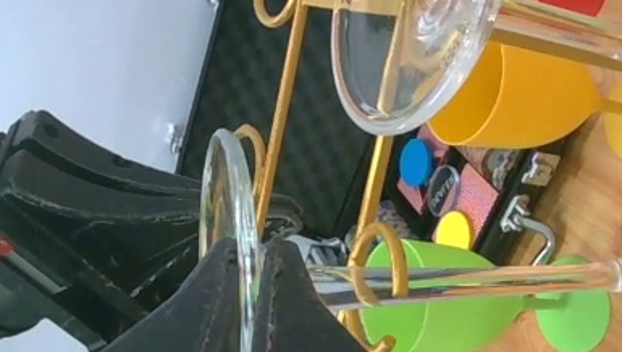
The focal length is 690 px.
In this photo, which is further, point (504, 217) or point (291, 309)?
point (504, 217)

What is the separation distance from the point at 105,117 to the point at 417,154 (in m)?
0.35

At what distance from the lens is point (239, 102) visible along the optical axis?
77.0 cm

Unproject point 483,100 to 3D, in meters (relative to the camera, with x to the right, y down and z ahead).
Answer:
(0.107, -0.047, 0.438)

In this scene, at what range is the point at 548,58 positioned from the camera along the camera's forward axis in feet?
1.38

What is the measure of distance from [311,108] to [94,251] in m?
0.51

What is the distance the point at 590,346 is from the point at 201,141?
456mm

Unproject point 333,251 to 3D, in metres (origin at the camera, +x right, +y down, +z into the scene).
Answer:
(0.026, 0.089, 0.832)

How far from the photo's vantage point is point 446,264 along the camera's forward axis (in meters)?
0.50

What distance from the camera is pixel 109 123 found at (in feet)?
2.56

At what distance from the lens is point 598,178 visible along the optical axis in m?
0.54

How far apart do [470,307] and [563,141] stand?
176 mm

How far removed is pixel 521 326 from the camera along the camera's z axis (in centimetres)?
59.8

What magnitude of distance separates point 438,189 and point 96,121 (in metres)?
0.39

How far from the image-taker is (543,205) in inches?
23.15

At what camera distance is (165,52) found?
76.0 centimetres

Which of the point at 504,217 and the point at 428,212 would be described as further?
the point at 428,212

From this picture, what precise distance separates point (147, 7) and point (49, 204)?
0.51 meters

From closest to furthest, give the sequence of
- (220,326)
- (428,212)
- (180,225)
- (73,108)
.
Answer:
(220,326) → (180,225) → (428,212) → (73,108)

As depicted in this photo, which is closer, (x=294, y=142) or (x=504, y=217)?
(x=504, y=217)

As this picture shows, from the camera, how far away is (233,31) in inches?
28.86

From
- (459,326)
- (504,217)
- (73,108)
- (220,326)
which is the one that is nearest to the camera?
(220,326)

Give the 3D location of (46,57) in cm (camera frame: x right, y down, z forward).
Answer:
(-28.1, -12.6, 71.8)
